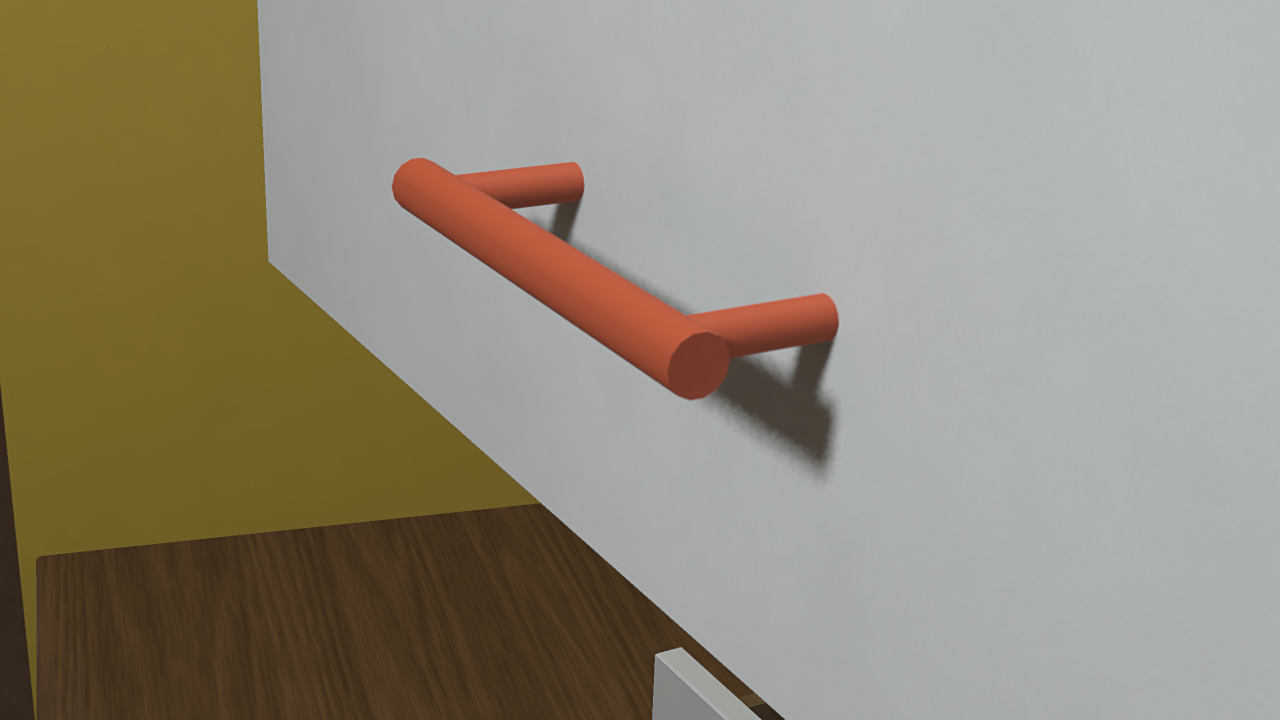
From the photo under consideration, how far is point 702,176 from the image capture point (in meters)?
0.314

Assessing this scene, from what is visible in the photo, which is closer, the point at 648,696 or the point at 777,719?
the point at 777,719

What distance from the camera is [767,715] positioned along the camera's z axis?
706 mm

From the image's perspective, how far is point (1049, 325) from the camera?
9.47 inches

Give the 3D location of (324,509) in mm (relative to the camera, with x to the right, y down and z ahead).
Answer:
(-199, 94, 1120)

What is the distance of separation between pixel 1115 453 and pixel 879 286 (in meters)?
0.053

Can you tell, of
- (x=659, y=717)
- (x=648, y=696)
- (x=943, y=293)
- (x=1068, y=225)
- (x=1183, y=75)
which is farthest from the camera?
(x=648, y=696)

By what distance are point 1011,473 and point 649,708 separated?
0.711 meters

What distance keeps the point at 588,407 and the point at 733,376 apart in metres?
0.060

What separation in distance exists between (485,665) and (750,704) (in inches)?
11.98

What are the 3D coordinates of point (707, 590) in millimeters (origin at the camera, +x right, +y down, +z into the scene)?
(13, 44, 335)

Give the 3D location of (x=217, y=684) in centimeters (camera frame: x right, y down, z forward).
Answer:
(-22.6, 17.4, 94.8)

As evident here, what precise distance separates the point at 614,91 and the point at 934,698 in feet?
0.428

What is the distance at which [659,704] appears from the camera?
68.2 centimetres

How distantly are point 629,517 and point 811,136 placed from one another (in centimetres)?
10.6

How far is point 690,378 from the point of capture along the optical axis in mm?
265

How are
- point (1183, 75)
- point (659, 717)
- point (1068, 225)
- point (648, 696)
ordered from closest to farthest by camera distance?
point (1183, 75)
point (1068, 225)
point (659, 717)
point (648, 696)

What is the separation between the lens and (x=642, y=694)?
37.54 inches

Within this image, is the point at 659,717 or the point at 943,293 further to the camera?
the point at 659,717

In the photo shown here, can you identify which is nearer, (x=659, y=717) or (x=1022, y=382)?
(x=1022, y=382)

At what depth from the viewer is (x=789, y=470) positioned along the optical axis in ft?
0.996

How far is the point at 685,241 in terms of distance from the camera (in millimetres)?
322

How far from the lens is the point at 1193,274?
217 millimetres
